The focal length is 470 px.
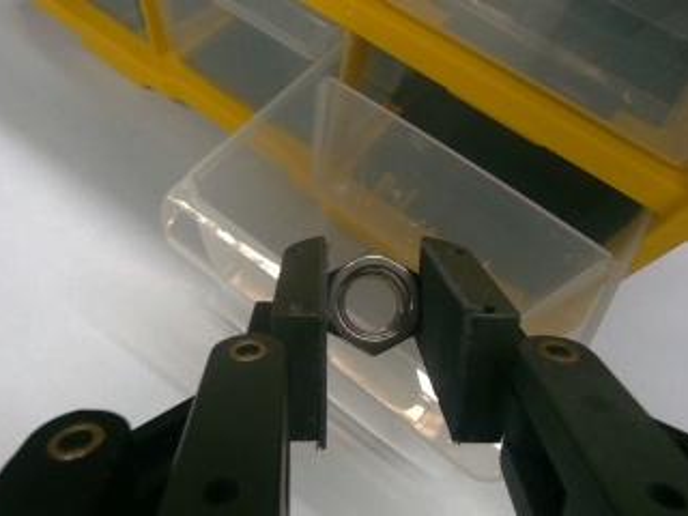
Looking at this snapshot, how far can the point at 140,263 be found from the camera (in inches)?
9.04

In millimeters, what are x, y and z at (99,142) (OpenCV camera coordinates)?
(-138, -65, 258)

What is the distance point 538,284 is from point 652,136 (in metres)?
0.065

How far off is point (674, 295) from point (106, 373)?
0.970ft

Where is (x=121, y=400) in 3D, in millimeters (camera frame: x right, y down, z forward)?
(-97, 62, 200)

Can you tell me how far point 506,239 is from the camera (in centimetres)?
17.4

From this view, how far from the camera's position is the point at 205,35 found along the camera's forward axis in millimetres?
227

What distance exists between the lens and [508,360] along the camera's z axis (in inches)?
3.01

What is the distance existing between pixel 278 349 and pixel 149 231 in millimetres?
192

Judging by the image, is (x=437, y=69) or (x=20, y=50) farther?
(x=20, y=50)

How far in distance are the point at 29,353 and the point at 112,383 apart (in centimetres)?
4.1

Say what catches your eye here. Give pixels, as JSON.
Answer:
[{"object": "steel nut", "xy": [370, 302]}, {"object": "clear drawer", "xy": [413, 267]}]

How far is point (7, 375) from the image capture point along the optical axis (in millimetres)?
198

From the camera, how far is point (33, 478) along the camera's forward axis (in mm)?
52

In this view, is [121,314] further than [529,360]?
Yes

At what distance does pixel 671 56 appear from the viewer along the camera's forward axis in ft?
0.392

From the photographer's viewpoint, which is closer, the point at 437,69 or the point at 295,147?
the point at 437,69

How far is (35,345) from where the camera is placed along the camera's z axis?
0.205 m
